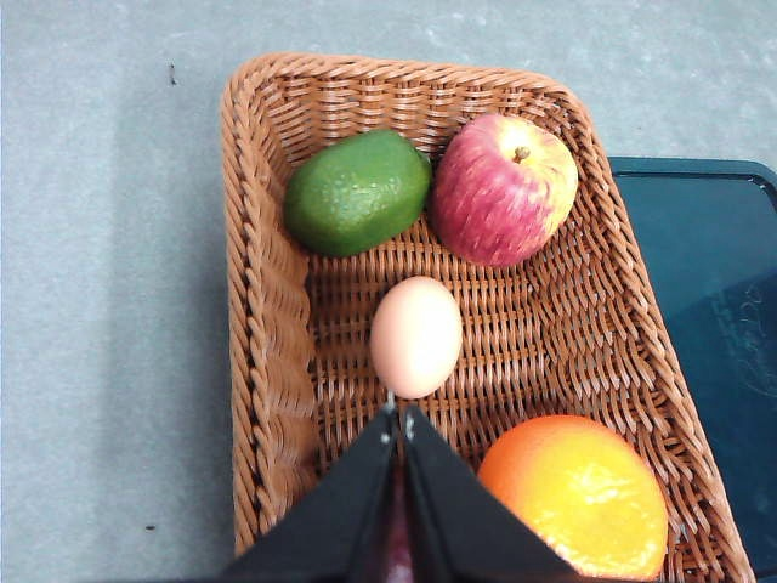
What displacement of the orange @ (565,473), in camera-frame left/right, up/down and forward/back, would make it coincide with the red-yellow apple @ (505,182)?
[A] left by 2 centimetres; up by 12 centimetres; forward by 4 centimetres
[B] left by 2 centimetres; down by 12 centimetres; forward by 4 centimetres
[A]
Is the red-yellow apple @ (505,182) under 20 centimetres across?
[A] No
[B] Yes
[B]
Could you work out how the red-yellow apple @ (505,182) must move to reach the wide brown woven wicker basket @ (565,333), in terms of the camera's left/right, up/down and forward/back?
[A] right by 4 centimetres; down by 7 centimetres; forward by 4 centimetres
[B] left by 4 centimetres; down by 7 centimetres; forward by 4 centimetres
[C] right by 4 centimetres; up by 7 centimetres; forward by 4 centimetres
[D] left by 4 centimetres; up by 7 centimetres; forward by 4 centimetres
[A]
